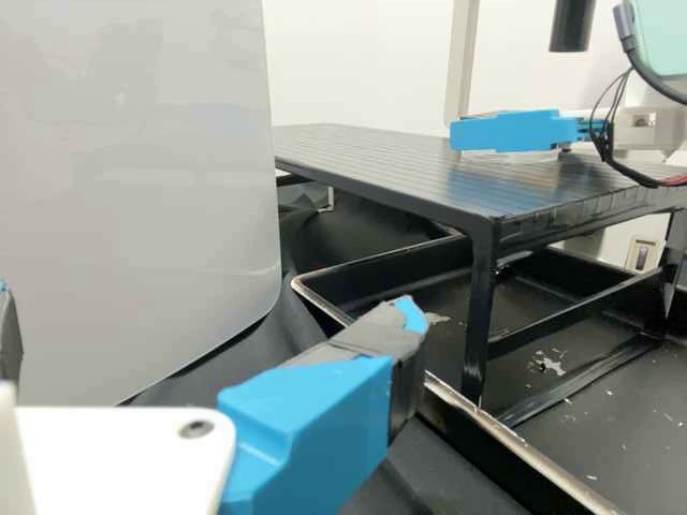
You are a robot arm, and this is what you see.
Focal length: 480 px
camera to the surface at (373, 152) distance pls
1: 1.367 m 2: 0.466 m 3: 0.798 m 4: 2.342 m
2
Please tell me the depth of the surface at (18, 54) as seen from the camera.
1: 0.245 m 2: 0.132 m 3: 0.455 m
1
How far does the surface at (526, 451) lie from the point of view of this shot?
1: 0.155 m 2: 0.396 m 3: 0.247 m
3
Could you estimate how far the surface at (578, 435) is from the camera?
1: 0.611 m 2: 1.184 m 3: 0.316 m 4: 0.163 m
3
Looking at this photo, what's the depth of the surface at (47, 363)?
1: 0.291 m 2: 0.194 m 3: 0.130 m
1
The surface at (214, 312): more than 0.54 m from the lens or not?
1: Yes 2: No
2
